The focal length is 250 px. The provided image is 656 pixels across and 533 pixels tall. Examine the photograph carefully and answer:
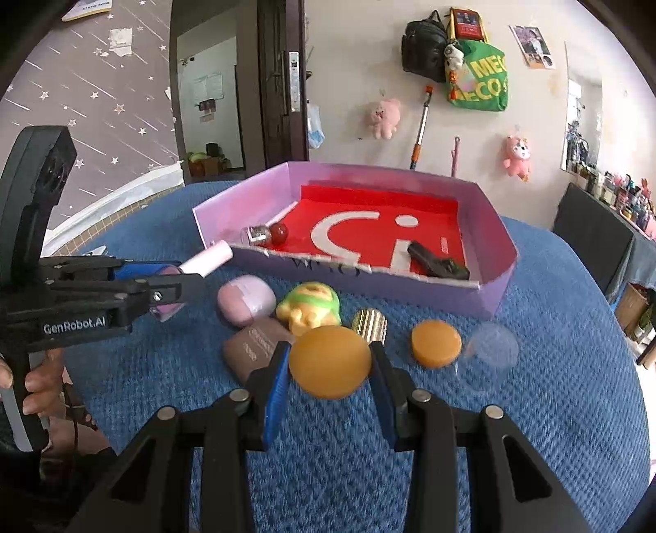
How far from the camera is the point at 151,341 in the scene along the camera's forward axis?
18.2 cm

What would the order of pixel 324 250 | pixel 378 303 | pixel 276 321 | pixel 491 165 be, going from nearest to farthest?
pixel 276 321
pixel 378 303
pixel 324 250
pixel 491 165

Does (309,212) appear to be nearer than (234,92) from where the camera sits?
Yes

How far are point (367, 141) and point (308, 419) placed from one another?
144.1 centimetres

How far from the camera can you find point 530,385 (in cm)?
13.4

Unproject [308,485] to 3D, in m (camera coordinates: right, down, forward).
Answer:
(-0.011, 0.108, 0.103)

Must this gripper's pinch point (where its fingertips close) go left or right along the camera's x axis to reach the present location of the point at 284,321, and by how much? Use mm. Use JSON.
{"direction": "left", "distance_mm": 33}

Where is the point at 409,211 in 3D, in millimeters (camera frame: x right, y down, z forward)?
(122, -110, 356)

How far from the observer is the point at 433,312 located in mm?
204

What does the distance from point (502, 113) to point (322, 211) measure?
1.298 m

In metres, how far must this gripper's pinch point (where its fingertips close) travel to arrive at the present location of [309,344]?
0.020

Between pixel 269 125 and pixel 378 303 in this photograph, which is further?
pixel 269 125

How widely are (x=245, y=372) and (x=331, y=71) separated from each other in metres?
1.560

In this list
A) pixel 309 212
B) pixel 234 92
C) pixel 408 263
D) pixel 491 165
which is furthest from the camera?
pixel 234 92

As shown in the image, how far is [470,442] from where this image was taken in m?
0.061

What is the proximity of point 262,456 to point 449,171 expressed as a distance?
144.9 centimetres

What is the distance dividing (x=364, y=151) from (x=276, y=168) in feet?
3.697

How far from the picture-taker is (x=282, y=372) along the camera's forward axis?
0.097 metres

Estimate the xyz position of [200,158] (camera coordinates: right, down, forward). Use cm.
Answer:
(-226.9, -222.9, 364.0)

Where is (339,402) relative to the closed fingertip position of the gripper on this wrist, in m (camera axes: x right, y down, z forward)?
(0.006, 0.037, 0.016)

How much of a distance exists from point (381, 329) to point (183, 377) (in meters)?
0.150

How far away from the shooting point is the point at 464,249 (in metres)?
0.279

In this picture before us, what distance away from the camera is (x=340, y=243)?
0.975 feet

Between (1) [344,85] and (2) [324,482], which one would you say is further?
(1) [344,85]

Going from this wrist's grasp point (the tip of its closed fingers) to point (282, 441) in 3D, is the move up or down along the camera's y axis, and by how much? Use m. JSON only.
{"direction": "down", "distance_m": 0.055}

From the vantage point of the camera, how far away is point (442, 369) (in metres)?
0.159

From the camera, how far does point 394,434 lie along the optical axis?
0.067m
